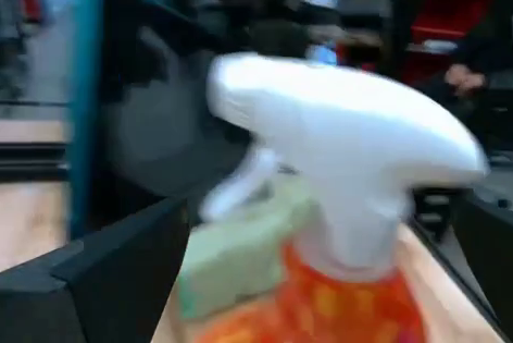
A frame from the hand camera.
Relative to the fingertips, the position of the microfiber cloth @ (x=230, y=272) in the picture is lower.
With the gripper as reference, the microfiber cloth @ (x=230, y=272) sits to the left.
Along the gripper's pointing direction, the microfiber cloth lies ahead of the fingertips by 0.169 metres.
